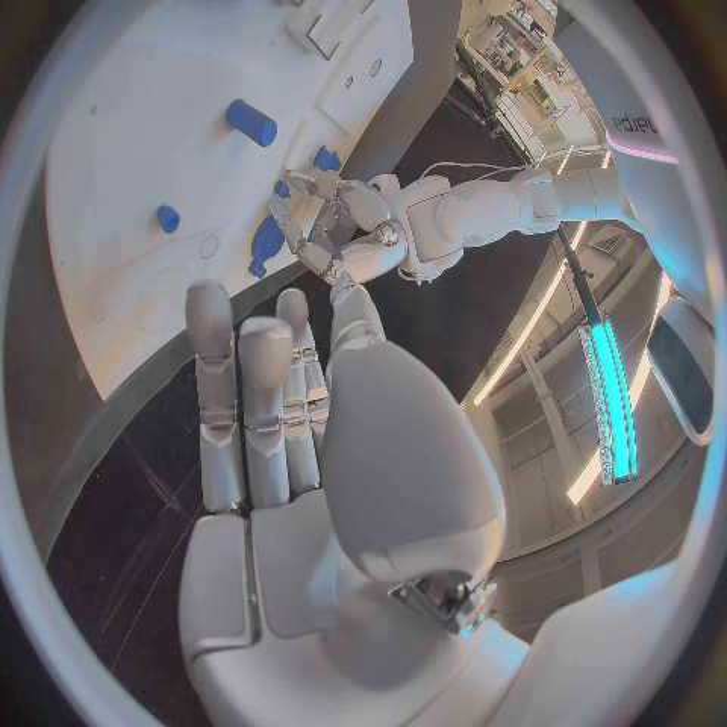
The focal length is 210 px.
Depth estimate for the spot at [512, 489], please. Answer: 1909 millimeters
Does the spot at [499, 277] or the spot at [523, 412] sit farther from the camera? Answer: The spot at [523, 412]
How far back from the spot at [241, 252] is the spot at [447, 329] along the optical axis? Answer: 795 millimeters
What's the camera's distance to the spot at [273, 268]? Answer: 360 millimeters
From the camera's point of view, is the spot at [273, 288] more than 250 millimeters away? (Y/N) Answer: Y
